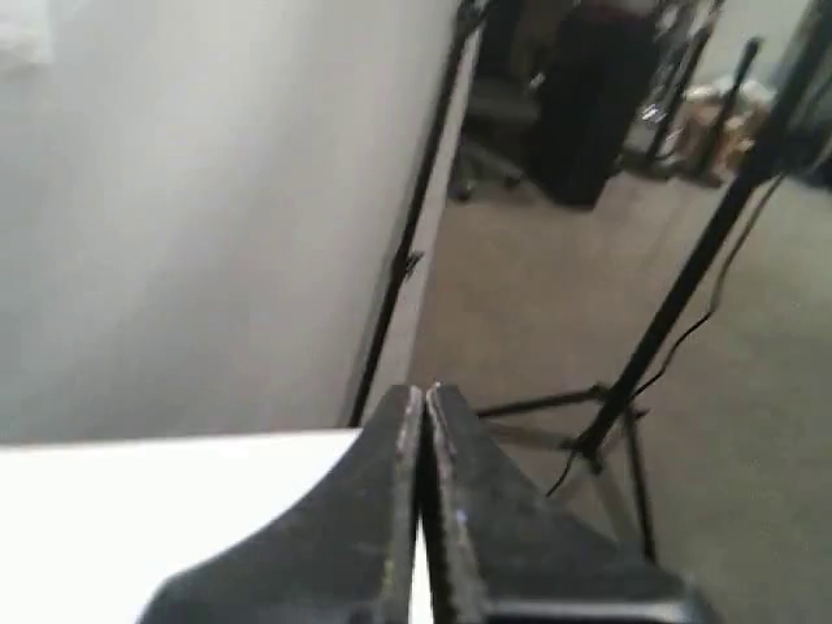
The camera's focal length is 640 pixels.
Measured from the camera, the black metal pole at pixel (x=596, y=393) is 133.2 centimetres away.
